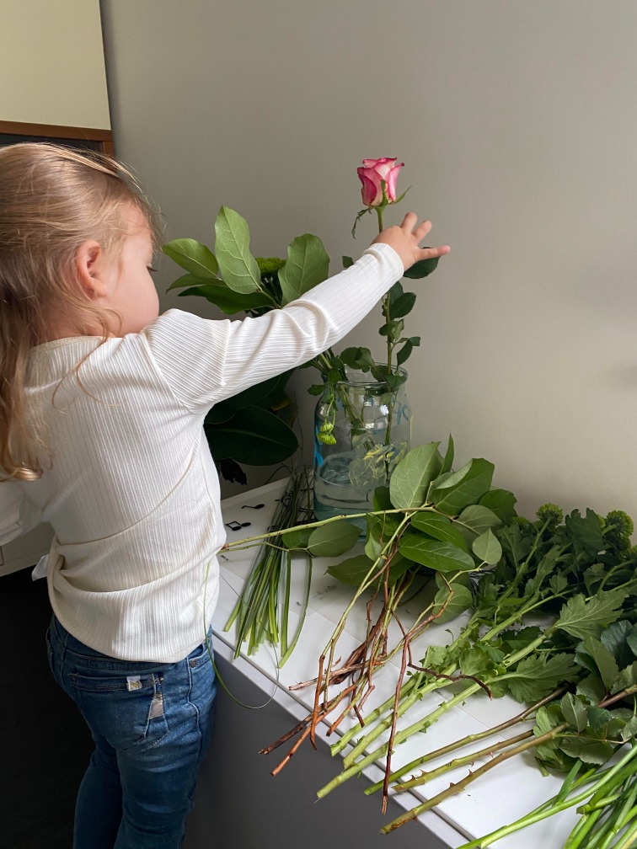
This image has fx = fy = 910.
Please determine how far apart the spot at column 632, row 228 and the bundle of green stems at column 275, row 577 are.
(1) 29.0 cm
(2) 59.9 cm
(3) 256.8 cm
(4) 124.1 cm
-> (2) 59.9 cm
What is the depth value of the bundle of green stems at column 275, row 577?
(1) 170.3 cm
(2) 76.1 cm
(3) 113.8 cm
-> (3) 113.8 cm
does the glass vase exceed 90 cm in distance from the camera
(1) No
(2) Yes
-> (2) Yes
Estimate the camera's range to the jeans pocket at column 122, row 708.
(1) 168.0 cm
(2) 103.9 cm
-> (2) 103.9 cm
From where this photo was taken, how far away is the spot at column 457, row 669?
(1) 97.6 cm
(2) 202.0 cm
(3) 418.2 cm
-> (1) 97.6 cm
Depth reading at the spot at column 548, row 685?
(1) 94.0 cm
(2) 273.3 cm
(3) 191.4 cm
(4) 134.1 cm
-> (1) 94.0 cm
